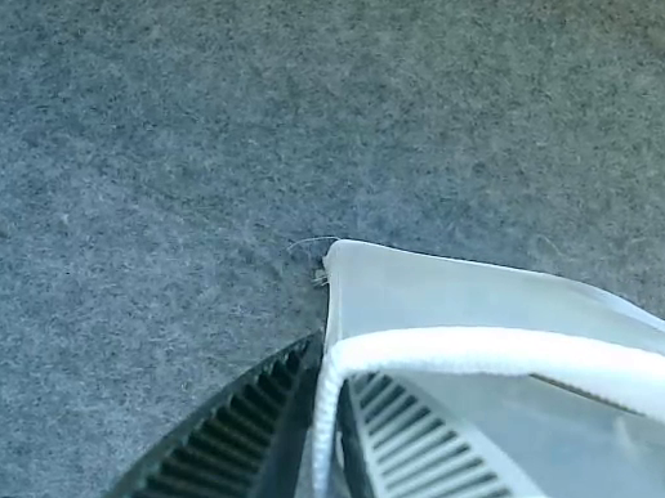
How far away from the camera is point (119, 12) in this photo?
319 mm

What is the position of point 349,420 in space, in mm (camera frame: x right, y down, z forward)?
(3, 33, 112)

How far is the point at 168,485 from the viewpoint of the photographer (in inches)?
3.45

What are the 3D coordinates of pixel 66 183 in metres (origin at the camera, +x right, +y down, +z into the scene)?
(-0.132, -0.033, 0.293)

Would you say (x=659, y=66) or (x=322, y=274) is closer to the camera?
(x=322, y=274)

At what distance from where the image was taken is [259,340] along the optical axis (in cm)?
28.7

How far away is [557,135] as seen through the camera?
33.5 centimetres

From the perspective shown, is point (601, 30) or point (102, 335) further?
point (601, 30)

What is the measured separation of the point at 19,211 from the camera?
0.287 metres

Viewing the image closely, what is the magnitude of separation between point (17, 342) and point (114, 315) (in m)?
0.044

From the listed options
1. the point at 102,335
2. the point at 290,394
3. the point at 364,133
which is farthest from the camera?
the point at 364,133

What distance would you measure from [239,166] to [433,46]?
13.4cm

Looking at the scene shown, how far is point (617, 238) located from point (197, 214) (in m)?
0.229

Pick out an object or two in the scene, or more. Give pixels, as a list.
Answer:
- white pouch (510,297)

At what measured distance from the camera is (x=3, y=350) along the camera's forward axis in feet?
0.891

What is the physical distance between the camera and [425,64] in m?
0.335

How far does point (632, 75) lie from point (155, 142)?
27.9 cm

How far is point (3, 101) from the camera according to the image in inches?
11.77
